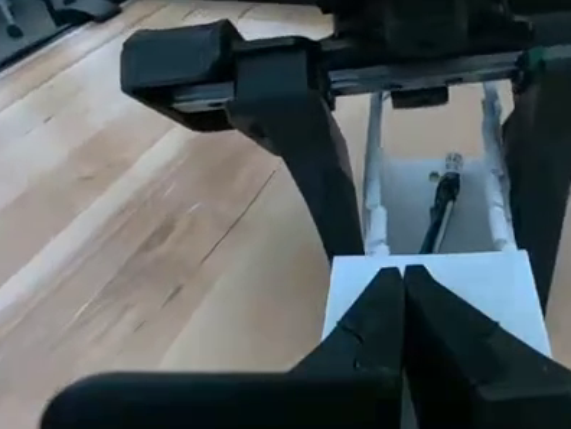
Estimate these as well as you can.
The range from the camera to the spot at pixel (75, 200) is 25 cm.
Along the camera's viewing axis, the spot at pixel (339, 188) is 13 cm out.
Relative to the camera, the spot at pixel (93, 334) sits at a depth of 19 cm.
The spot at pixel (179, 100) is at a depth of 14 cm.
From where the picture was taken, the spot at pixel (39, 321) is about 20 cm away.
